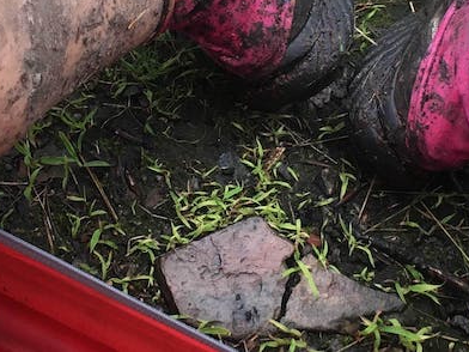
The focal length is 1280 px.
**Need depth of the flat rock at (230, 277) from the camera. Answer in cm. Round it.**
Maybe 87 centimetres.

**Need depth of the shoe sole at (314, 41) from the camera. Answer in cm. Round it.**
Maybe 93 centimetres.

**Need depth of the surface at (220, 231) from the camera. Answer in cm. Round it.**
Maybe 89 centimetres.

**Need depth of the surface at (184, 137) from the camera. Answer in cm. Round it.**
Maybe 94 centimetres.

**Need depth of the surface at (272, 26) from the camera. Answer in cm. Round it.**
Maybe 89 centimetres.

